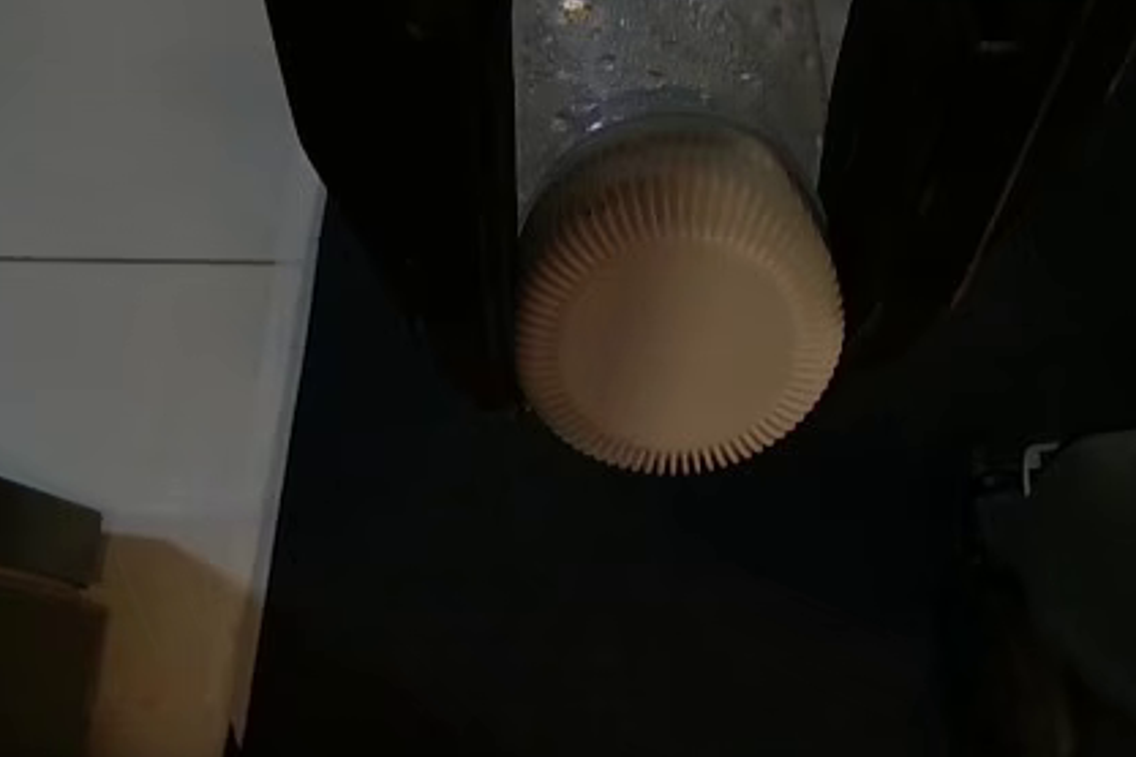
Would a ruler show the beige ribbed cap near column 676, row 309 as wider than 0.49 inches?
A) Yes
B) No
A
